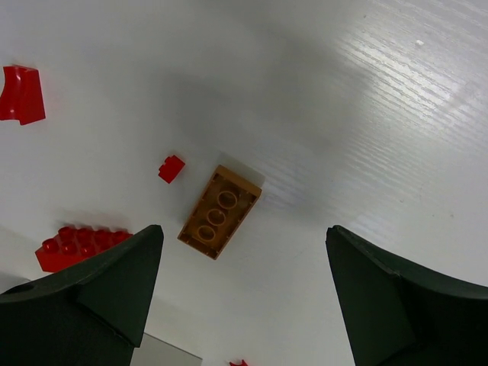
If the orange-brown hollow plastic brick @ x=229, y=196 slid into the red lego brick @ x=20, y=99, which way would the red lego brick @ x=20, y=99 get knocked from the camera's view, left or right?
left
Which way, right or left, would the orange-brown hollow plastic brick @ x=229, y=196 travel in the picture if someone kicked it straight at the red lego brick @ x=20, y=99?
left
